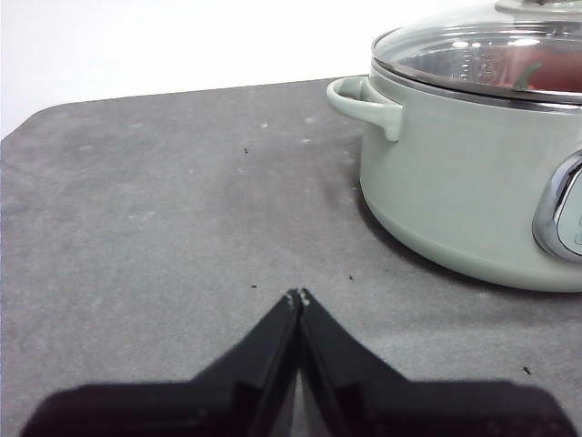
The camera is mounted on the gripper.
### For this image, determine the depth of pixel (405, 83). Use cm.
Approximately 26.2 cm.

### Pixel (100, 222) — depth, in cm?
Estimated at 39.5 cm.

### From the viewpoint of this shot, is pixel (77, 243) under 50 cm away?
Yes

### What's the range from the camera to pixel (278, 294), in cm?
Its depth is about 30.2 cm.

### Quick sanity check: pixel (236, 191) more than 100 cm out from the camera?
No

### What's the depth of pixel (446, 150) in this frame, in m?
Estimated at 0.251 m.

